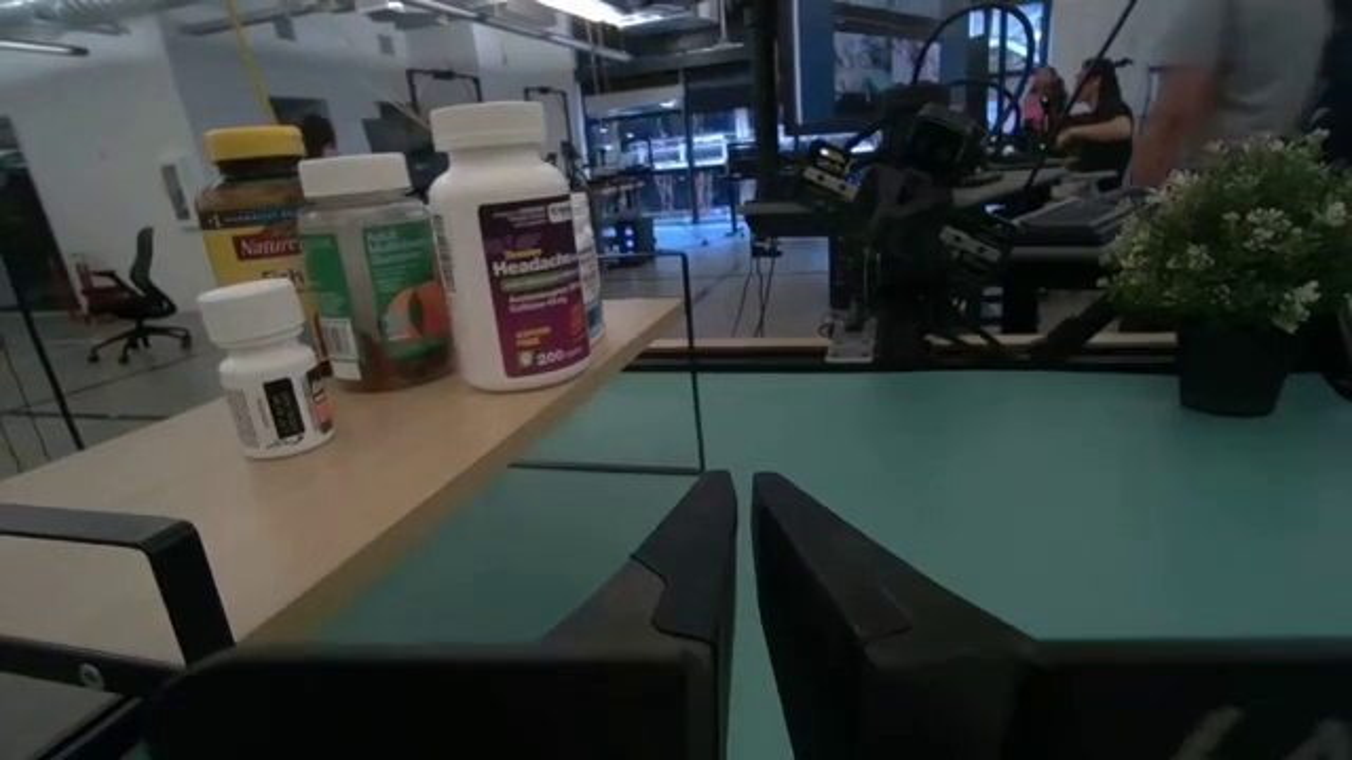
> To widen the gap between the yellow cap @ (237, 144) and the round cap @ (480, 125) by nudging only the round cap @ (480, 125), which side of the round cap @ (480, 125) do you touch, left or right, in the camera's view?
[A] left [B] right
A
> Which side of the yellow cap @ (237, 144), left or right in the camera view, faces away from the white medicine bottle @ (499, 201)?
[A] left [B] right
A
